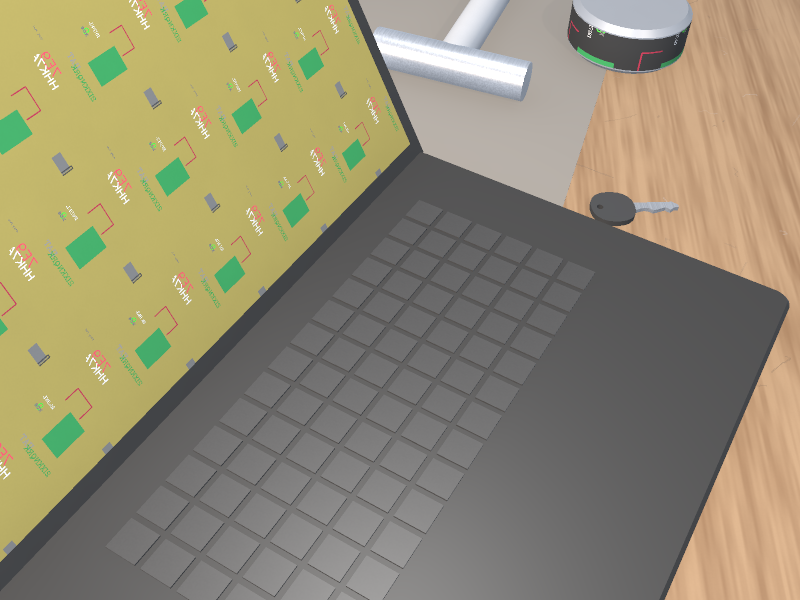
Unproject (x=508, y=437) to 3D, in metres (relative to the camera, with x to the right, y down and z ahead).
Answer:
(0.051, 0.064, 0.442)

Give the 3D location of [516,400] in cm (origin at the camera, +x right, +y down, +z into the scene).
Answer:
(5.6, 4.8, 45.7)

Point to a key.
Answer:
(623, 208)

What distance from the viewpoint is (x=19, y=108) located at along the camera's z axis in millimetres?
385

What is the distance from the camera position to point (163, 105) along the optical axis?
0.44 meters

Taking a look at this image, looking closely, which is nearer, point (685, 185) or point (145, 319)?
point (145, 319)

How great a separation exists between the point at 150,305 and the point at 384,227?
0.15 metres

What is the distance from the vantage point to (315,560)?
15.54 inches

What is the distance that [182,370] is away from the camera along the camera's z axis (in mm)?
450

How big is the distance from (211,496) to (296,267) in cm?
14.1

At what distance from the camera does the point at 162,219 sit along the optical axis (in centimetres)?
44.0

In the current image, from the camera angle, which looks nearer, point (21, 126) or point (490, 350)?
point (21, 126)

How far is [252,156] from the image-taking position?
0.48 metres

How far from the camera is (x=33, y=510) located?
0.39m

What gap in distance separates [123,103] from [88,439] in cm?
14.9

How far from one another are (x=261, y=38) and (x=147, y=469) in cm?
22.2

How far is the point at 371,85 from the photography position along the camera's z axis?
0.55m

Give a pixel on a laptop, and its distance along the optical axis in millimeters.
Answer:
(325,334), 481 millimeters
